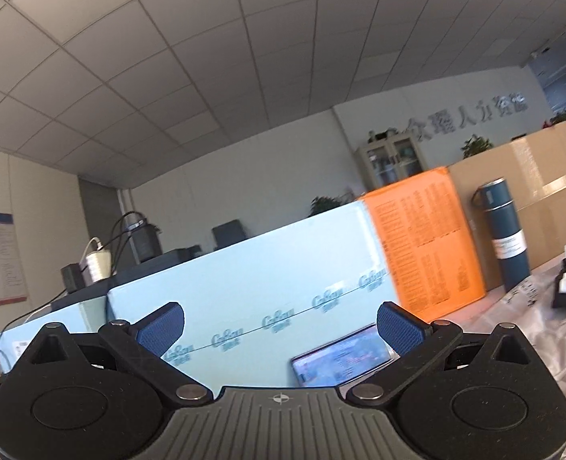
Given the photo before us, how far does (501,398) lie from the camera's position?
0.146 ft

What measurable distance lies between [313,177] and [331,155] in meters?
0.416

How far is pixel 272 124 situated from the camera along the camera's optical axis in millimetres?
4111

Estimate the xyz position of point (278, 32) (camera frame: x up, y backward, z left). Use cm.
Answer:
(167.4, -215.8, 3.3)

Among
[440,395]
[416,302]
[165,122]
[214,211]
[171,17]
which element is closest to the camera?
[440,395]

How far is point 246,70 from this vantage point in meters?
2.606

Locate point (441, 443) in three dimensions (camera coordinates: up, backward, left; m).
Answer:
(-0.038, -0.038, -0.029)

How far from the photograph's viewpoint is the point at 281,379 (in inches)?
18.08

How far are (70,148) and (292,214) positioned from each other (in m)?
2.932

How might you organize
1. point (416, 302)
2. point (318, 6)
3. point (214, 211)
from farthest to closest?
point (214, 211)
point (318, 6)
point (416, 302)

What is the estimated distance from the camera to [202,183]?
13.852ft

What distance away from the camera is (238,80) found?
8.946ft

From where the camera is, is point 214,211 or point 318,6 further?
point 214,211

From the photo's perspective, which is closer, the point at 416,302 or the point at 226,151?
the point at 416,302

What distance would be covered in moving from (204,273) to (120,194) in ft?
14.407

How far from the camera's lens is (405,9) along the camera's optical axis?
6.986 ft

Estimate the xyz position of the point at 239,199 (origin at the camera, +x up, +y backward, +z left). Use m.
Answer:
(0.431, -4.174, 0.604)

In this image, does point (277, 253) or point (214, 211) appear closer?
point (277, 253)

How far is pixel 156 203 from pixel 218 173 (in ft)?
3.504

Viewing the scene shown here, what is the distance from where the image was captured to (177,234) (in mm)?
4176

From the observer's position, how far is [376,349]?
46.1cm

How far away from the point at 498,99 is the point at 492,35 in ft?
4.803

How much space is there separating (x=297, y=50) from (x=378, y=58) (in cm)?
116.1
